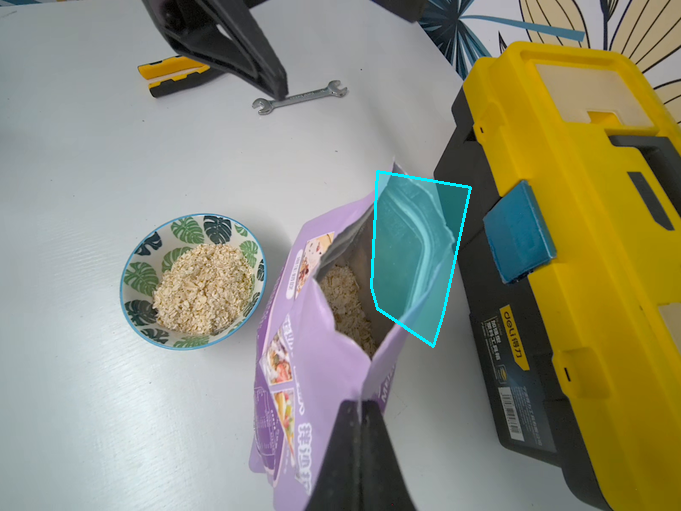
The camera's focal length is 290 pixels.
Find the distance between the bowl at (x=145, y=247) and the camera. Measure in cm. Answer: 28.0 centimetres
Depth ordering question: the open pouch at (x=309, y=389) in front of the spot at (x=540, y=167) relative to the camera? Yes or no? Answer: yes
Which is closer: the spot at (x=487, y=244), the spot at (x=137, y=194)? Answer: the spot at (x=487, y=244)
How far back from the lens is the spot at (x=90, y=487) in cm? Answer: 25.2 centimetres
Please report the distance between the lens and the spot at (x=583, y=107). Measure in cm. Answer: 23.6 centimetres
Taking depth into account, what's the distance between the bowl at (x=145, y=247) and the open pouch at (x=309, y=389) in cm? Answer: 24.3 centimetres
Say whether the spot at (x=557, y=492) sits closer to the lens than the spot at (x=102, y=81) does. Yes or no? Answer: yes
